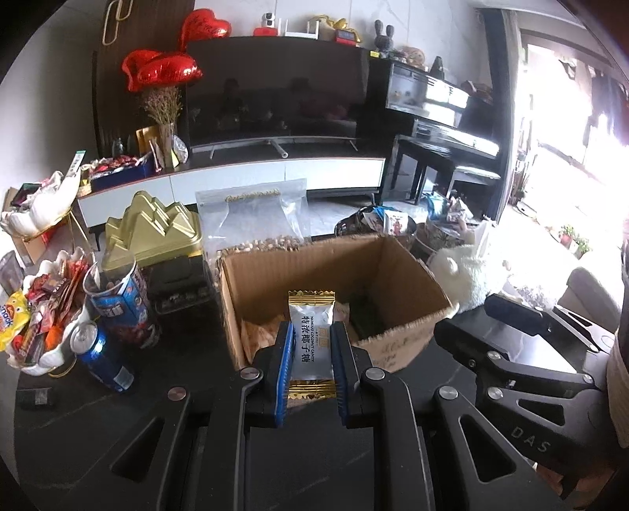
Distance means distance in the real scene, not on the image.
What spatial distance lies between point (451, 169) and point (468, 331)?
1731 mm

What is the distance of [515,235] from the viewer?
1672 millimetres

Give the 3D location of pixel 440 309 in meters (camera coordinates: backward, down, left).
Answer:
(-0.255, 0.050, -0.153)

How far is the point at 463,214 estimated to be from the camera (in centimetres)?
54.5

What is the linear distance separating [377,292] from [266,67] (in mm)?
1458

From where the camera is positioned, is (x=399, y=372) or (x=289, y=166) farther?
(x=289, y=166)

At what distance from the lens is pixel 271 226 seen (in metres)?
0.452

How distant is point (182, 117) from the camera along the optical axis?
42.50 inches

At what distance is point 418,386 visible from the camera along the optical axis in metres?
0.308

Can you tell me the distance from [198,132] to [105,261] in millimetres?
1255

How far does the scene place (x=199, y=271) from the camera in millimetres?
352

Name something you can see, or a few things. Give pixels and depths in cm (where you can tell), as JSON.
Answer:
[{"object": "open cardboard box", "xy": [397, 346], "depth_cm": 23.5}, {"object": "gold mountain-shaped tin", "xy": [157, 232], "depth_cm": 34.6}, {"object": "blue can", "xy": [102, 354]}, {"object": "blue tub", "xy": [122, 299], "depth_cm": 24.6}, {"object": "clear zip bag", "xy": [255, 212]}]

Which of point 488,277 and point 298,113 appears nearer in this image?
point 488,277

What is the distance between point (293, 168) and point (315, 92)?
59.0 centimetres

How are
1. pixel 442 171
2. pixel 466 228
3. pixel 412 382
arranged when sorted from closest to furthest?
1. pixel 412 382
2. pixel 466 228
3. pixel 442 171

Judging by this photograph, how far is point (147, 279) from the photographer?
32.0 centimetres

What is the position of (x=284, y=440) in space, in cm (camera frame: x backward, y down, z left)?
(-24.5, 21.7, 3.4)

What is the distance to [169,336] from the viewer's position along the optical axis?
0.341 meters
